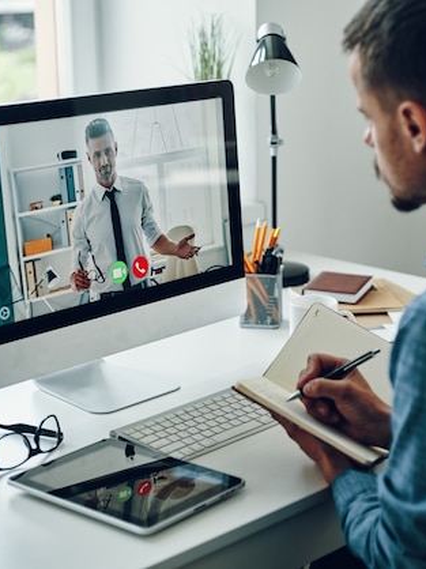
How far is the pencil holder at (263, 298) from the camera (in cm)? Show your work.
Edges: (261, 274), (261, 329)
Physical size ≈ 10.0 cm
Size in the image = 329 - 274 = 55 px
Focal length ≈ 1100 px
Depth = focal length × physical size / size in the image = 1100 × 10.0 / 55 = 200.0 cm
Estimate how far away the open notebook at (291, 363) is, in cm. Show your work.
Edges: (240, 380), (378, 463)
Physical size ≈ 24.0 cm
Size in the image = √((378 - 240)² + (463 - 380)²) = 161 px
Depth = focal length × physical size / size in the image = 1100 × 24.0 / 161 = 164.0 cm
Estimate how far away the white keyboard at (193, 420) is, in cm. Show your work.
Edges: (110, 434), (276, 423)
Physical size ≈ 23.7 cm
Size in the image = √((276 - 110)² + (434 - 423)²) = 166 px
Depth = focal length × physical size / size in the image = 1100 × 23.7 / 166 = 157.0 cm
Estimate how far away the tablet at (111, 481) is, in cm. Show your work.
Edges: (8, 481), (244, 484)
Physical size ≈ 29.5 cm
Size in the image = √((244 - 8)² + (484 - 481)²) = 236 px
Depth = focal length × physical size / size in the image = 1100 × 29.5 / 236 = 137.5 cm
